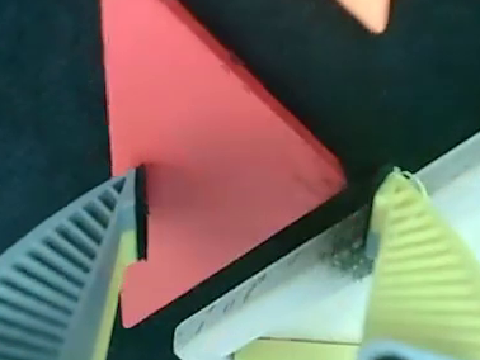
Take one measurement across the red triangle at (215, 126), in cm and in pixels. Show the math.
Actual span ≈ 3.9 cm
Endpoints: (109, 134), (298, 121)
Span in pixels = √((298 - 109)² + (134 - 121)²) = 189 px
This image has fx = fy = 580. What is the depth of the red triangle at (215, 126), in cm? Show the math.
Distance from the camera = focal length · actual span / span in pixels = 580 · 3.9 / 189 = 12.0 cm
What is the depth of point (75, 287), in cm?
9.3
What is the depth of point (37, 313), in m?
0.09
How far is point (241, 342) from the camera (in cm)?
14.3
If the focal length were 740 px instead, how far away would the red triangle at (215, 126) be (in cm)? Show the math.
Distance from the camera = focal length · actual span / span in pixels = 740 · 3.9 / 189 = 15.3 cm
